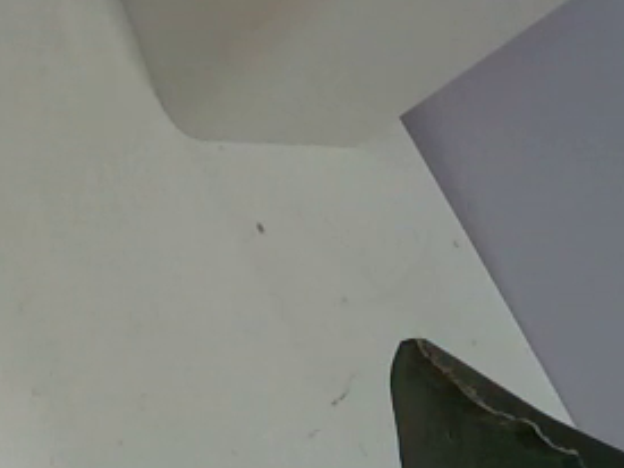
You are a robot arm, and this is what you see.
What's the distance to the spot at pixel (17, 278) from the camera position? About 40.5 centimetres.
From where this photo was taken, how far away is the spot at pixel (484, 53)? About 58.2 centimetres.
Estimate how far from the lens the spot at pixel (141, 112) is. About 51.6 centimetres.
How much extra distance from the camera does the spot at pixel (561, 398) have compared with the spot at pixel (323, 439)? About 20.7 centimetres.
